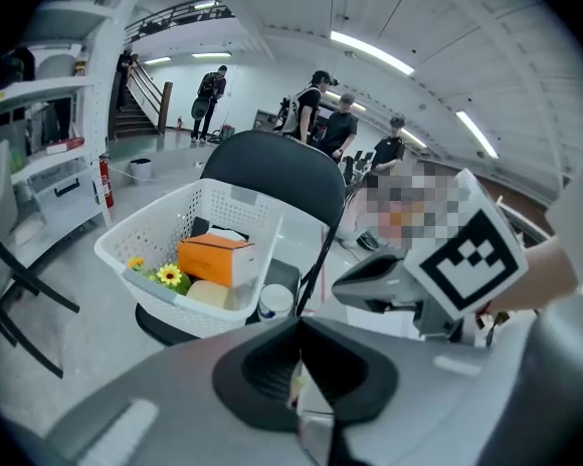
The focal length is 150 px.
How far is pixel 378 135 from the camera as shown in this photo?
458.1cm

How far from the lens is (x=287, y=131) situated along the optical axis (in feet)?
4.70

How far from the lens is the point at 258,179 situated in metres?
0.43

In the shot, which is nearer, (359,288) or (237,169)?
(359,288)

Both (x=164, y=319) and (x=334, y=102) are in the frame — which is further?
(x=334, y=102)

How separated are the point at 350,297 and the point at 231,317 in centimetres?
13.2

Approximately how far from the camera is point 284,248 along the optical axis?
1.29 m

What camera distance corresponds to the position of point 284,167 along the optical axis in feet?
1.40

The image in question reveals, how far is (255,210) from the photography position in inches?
17.30

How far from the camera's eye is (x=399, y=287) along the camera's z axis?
107mm

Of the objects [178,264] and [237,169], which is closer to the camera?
[178,264]

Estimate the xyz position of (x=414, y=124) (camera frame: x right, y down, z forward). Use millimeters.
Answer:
(3546, -3279, 3151)

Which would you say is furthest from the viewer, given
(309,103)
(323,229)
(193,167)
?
(193,167)

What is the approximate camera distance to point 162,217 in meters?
0.27

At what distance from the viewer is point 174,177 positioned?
5.597 ft

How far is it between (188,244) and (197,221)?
151mm

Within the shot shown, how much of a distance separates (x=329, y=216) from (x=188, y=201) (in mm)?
384

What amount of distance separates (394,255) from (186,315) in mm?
292

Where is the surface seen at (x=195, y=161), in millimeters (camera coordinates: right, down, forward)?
(-1606, -1218, 2208)

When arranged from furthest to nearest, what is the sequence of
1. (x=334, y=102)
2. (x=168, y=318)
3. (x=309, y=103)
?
1. (x=334, y=102)
2. (x=309, y=103)
3. (x=168, y=318)

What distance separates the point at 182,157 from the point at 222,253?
2547mm

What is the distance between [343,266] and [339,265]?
42 millimetres

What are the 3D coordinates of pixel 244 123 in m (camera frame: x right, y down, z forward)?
(-1.230, -2.883, 3.442)
